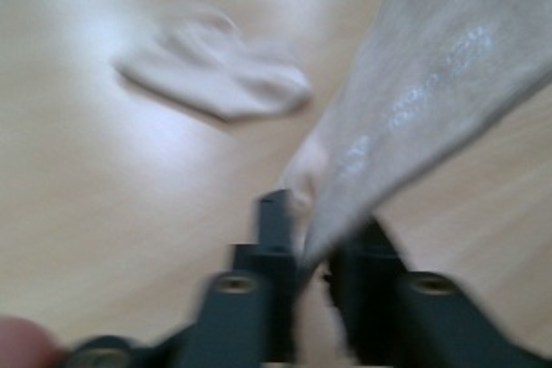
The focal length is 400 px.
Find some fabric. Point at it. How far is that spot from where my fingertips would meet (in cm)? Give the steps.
Where the fingertips would meet: at (303, 245), depth ~ 11.4 cm
Fabric: at (239, 79), depth ~ 23.7 cm
Forward = object depth - fingertip depth = 23.7 - 11.4 = 12.3 cm
Right of the fingertips ~ -2.8 cm
Down from the fingertips ~ -9.1 cm
Straight-line distance = sqrt(forward**2 + right**2 + down**2) = sqrt(12.3**2 + (-2.8)**2 + (-9.1)**2) = 15.6 cm
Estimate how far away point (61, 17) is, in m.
0.322
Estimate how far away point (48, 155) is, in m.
0.207
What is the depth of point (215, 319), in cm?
6.5
